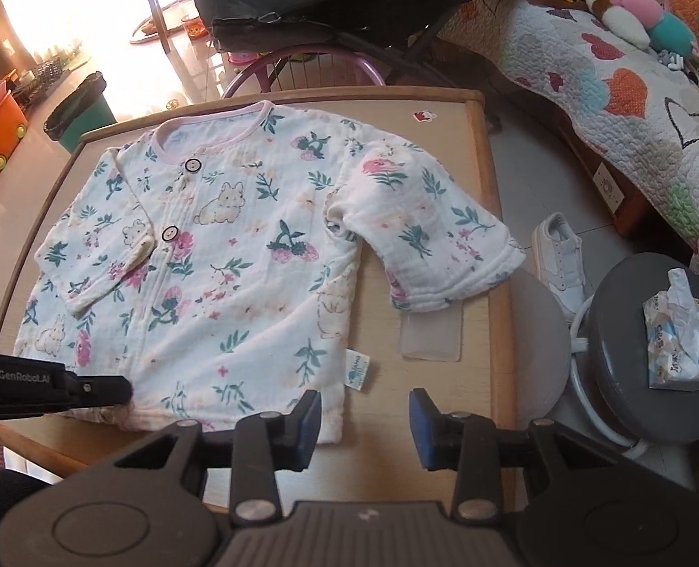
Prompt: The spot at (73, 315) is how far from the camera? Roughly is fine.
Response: The z-distance from the camera to the spot at (73, 315) is 26 centimeters.

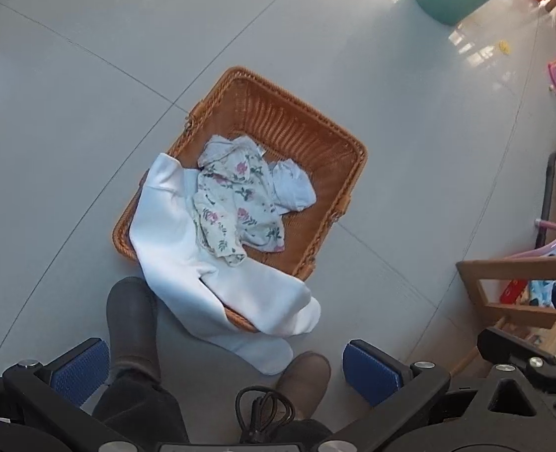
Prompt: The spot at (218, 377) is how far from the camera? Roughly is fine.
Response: The z-distance from the camera to the spot at (218, 377) is 73 centimeters.

